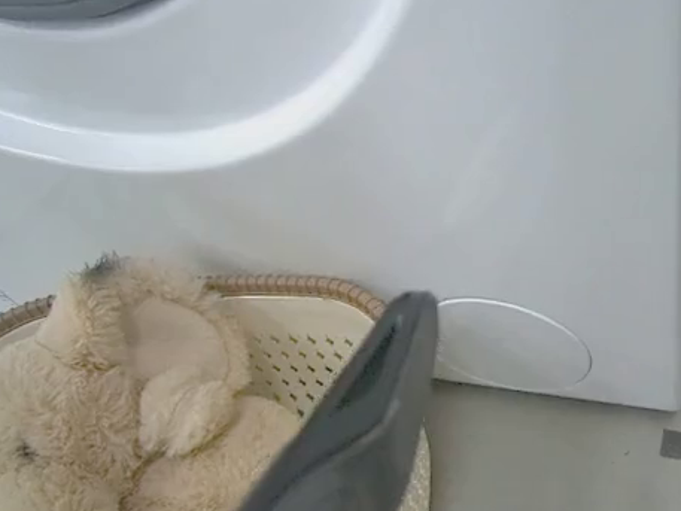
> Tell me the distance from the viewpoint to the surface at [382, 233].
39.8 centimetres
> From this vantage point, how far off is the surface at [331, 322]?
47.2 centimetres
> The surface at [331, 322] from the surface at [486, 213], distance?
15.4 centimetres
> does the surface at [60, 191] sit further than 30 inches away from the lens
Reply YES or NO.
NO
